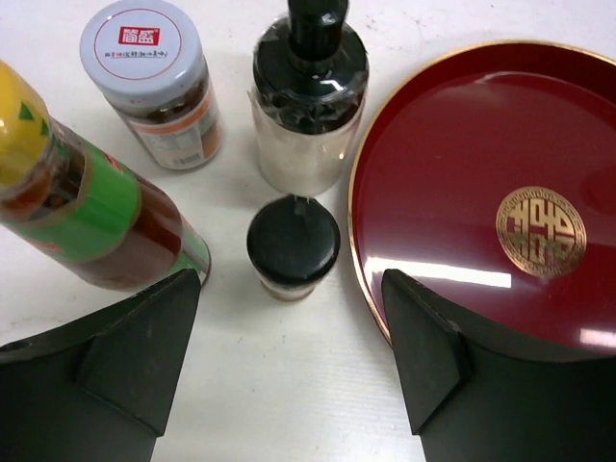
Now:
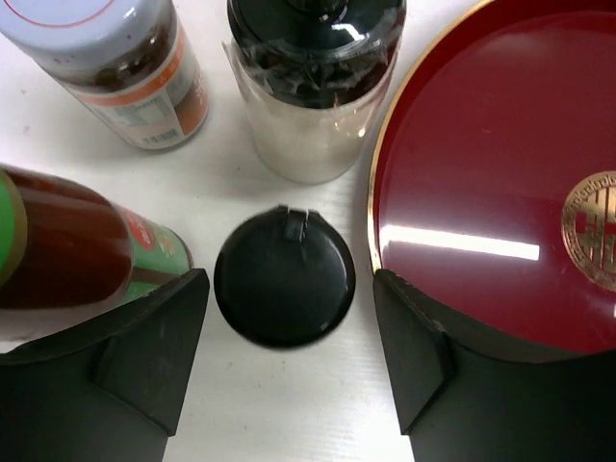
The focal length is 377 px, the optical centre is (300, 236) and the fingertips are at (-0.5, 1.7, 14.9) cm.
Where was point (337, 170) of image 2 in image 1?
[323, 185]
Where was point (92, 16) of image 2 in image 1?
[159, 73]
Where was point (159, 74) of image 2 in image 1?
[195, 112]
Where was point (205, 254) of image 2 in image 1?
[220, 251]
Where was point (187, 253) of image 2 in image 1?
[208, 250]
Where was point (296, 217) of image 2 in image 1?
[301, 201]
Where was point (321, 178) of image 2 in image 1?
[312, 191]
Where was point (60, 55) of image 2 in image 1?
[134, 97]
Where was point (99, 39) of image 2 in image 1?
[161, 88]
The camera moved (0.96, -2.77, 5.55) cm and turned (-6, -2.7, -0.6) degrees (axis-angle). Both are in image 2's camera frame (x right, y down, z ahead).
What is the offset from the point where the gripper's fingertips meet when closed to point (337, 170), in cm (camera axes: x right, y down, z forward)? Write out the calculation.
Same point in image 1: (323, 185)
Lens distortion: small
Corrected for the turn = (323, 185) rotated by (6, 2.7, 0.6) degrees = (342, 144)
Disparity in y = 144 - 170 = -26 px
Pixels from centre = 144 - 236 = -92 px
Depth = (focal length * move down - pixels from centre * move ahead) / disparity = (377 * (-2.77) - (-92) * 5.55) / (-26) = (-1044.29 - (-510.6)) / (-26) = -533.69 / (-26) = 20.5 cm
Right of the camera = (x - centre x) * depth / focal length = (337 - 300) * 20.5 / 377 = 2.0 cm
Down from the camera = (y - centre y) * depth / focal length = (170 - 236) * 20.5 / 377 = -3.6 cm
Offset = (right, down, depth) - fingertips = (2.0, -3.6, 20.5) - (-0.5, 1.7, 14.9) = (2.5, -5.3, 5.6) cm
If I closed now, would that point be between the fingertips? no
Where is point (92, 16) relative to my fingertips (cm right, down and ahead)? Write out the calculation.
Same point in image 1: (159, 73)
Lens distortion: small
Corrected for the turn = (159, 73) rotated by (6, 2.7, 0.6) degrees = (174, 26)
Disparity in x = 174 - 92 = 82 px
Pixels from centre = 174 - 300 = -126 px
Depth = (focal length * move right - pixels from centre * move ahead) / disparity = (377 * 0.96 - (-126) * 5.55) / 82 = (361.92 - (-699.3)) / 82 = 1061.22 / 82 = 12.9 cm
Right of the camera = (x - centre x) * depth / focal length = (92 - 300) * 12.9 / 377 = -7.1 cm
Down from the camera = (y - centre y) * depth / focal length = (16 - 236) * 12.9 / 377 = -7.5 cm
Offset = (right, down, depth) - fingertips = (-7.1, -7.5, 12.9) - (-0.5, 1.7, 14.9) = (-6.6, -9.2, -2.0) cm
If I closed now, would that point be between the fingertips? no
